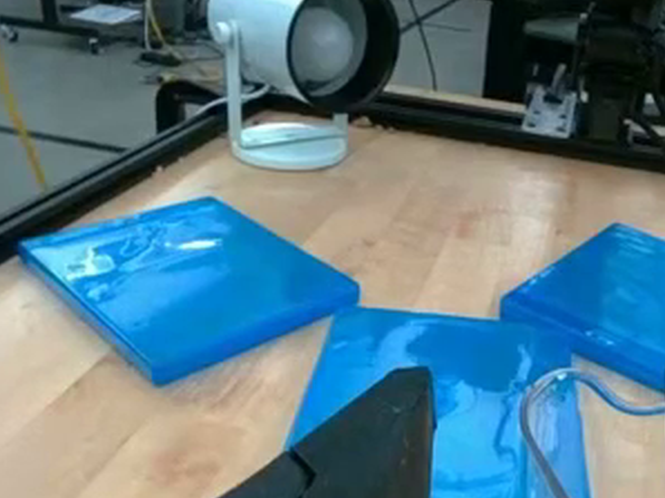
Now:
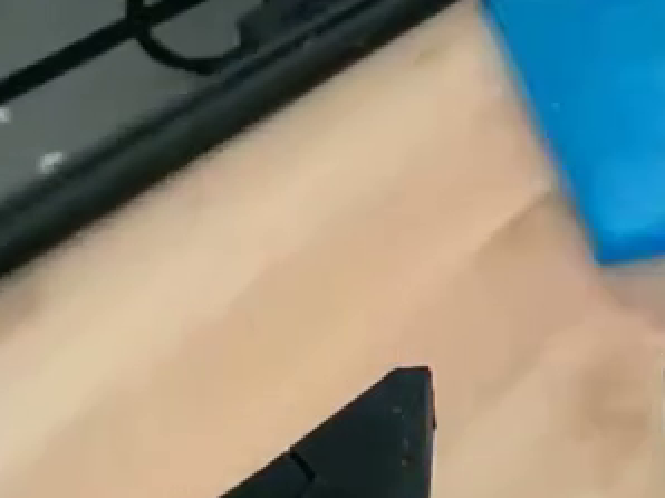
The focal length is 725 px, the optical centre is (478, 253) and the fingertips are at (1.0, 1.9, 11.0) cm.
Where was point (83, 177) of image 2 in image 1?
out of view
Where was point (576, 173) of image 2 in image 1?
[129, 333]
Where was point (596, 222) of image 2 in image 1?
[150, 357]
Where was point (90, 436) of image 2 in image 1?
out of view
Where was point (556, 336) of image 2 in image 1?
[130, 437]
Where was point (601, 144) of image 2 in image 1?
[147, 312]
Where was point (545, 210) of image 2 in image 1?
[105, 366]
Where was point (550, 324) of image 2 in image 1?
[123, 432]
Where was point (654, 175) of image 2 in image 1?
[193, 318]
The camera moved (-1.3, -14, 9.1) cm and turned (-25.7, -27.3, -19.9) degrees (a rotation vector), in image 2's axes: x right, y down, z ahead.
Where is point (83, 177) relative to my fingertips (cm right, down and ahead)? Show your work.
Match in image 1: out of view, so can't triangulate
Depth by eye ~ 29.3 cm
Right of the camera = (x - centre x) * depth / focal length = (83 - 478) * 29.3 / 725 = -16.0 cm
Down from the camera = (y - centre y) * depth / focal length = (177 - 253) * 29.3 / 725 = -3.1 cm
Offset = (right, down, depth) - fingertips = (-16.0, -3.1, 29.3) - (1.0, 1.9, 11.0) = (-17.0, -5.0, 18.3) cm
Between the fingers? no
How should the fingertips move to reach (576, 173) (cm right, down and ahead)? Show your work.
Match in image 1: (129, 333)
Lens distortion: small
Without the rotation = (129, 333) rotated by (25.7, 27.3, 19.9) degrees = (537, -57)
Shift in y = -57 - 173 = -230 px
Pixels from centre = -57 - 253 = -310 px
Depth = (focal length * move down - pixels from centre * move ahead) / shift = (725 * (-14) - (-310) * 9.1) / (-230) = (-10150 - (-2821)) / (-230) = -7329 / (-230) = 31.9 cm
Right of the camera = (x - centre x) * depth / focal length = (576 - 478) * 31.9 / 725 = 4.3 cm
Down from the camera = (y - centre y) * depth / focal length = (173 - 253) * 31.9 / 725 = -3.5 cm
Offset = (right, down, depth) - fingertips = (4.3, -3.5, 31.9) - (1.0, 1.9, 11.0) = (3.3, -5.4, 20.9) cm
Between the fingers? no
